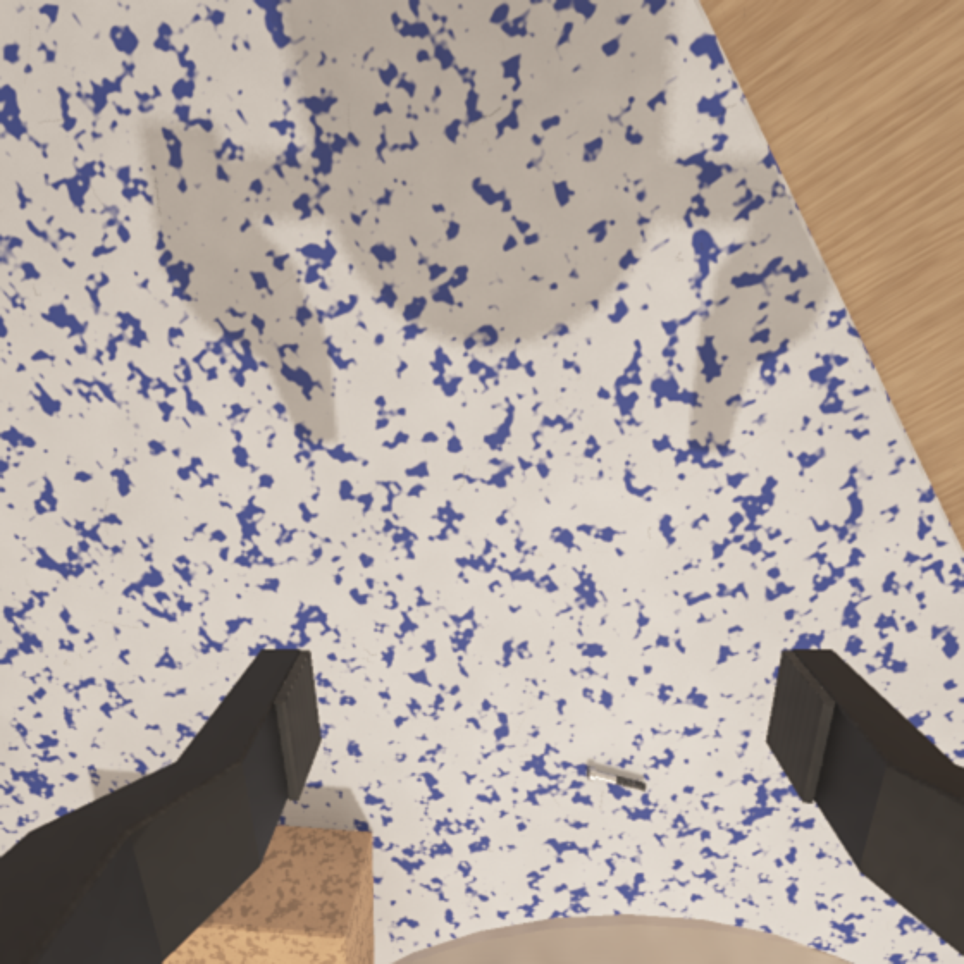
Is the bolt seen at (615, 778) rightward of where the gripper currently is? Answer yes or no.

Yes.

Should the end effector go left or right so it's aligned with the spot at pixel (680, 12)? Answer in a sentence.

In this image, the spot at pixel (680, 12) sits on the gripper's right.

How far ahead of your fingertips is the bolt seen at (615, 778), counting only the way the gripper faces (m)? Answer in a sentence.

In the gripper's forward direction, the gap from the tips to the bolt seen at (615, 778) measures 0.059 metres.

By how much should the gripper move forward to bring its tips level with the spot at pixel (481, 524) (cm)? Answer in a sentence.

The remaining forward travel before the fingers are even with the spot at pixel (481, 524) is 6.6 centimetres.

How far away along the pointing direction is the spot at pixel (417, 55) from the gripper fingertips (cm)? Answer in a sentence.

Ignoring sideways offset, the spot at pixel (417, 55) is ahead of the fingertips along the gripper's axis by 7.1 centimetres.

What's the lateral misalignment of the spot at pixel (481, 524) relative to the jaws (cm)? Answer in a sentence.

Centering the tool tip on the spot at pixel (481, 524) calls for a sideways translation of 1.4 centimetres left.

